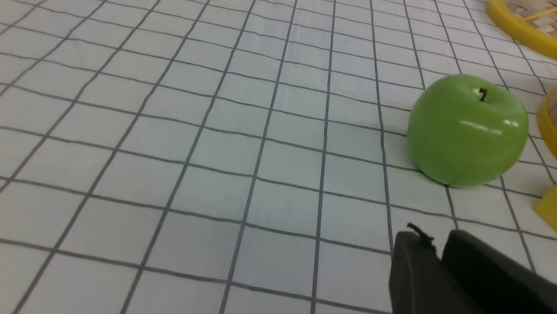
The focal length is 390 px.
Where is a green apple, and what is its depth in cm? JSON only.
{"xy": [468, 118], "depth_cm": 25.7}
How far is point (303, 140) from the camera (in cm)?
30.4
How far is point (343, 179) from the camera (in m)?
0.283
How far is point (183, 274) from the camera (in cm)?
21.1
